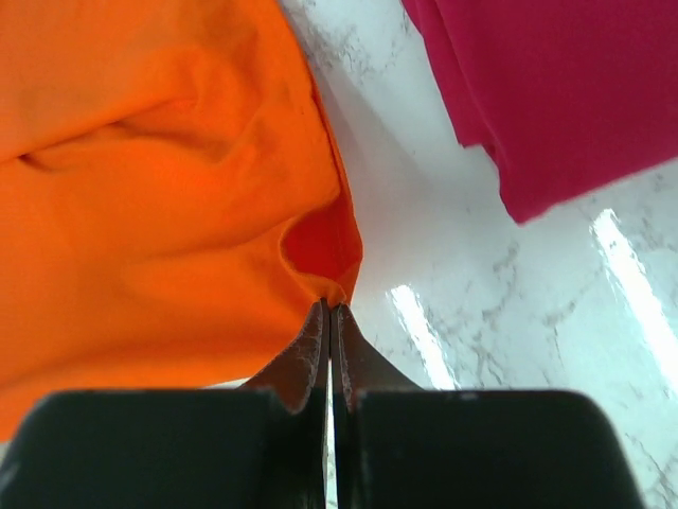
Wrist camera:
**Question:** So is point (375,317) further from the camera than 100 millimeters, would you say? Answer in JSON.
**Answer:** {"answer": true}

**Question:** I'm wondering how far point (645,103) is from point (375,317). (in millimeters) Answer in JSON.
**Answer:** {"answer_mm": 149}

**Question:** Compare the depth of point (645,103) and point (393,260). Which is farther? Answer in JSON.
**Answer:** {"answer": "point (393,260)"}

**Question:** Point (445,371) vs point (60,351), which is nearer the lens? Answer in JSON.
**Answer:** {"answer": "point (445,371)"}

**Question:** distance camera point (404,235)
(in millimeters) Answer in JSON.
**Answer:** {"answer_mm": 213}

